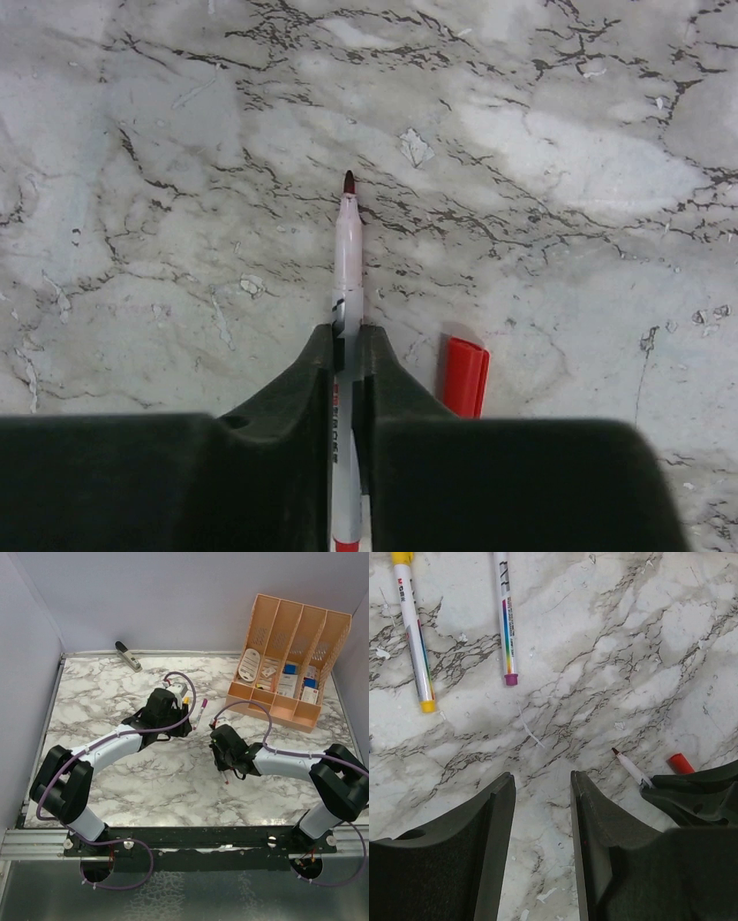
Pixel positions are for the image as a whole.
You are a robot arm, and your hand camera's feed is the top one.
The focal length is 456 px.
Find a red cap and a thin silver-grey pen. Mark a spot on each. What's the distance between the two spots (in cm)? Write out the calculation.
Red cap: pixel (465, 377), depth: about 14.5 cm
Thin silver-grey pen: pixel (347, 248), depth: about 14.1 cm
Difference in the image plane: about 5.6 cm
Depth difference = 14.5 - 14.1 = 0.4 cm
Total distance = sqrt(difference in the image plane^2 + depth difference^2) = sqrt(5.6^2 + 0.4^2) = 5.6 cm
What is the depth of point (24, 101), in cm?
14.1
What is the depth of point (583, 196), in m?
0.139
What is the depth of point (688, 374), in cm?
15.0
